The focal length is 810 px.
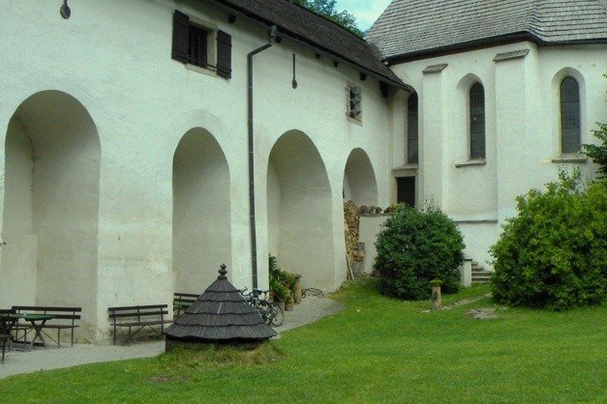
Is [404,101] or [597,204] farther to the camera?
[404,101]

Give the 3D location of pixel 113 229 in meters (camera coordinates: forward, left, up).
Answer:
(15.48, 3.46, -0.49)

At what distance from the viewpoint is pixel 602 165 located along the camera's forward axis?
75.1 feet

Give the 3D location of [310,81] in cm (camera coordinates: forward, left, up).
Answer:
(2192, -19, 326)

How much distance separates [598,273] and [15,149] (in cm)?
1219

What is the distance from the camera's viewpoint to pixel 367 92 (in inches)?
1011

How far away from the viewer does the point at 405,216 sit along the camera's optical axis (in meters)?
21.9

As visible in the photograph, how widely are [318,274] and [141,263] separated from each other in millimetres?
7787

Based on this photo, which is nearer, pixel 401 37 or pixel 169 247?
pixel 169 247

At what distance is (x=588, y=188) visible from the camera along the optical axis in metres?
20.1

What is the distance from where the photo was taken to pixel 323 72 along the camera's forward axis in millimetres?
22686

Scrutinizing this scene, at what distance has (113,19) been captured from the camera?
52.0 feet

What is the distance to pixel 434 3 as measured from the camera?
28.9 m

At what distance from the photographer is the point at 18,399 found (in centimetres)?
891

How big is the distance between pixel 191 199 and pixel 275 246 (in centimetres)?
507

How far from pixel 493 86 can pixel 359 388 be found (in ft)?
58.4

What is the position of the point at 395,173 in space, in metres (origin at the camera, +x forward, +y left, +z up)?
(26.76, -3.05, 0.95)

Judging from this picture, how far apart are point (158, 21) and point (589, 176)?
44.2 ft

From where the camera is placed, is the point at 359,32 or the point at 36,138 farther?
the point at 359,32

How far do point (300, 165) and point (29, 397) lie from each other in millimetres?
14609

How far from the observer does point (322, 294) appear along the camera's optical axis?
2265cm

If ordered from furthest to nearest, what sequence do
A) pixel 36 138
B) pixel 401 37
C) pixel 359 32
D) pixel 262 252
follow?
1. pixel 359 32
2. pixel 401 37
3. pixel 262 252
4. pixel 36 138

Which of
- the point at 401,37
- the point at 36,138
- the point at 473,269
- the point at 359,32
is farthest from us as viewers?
the point at 359,32
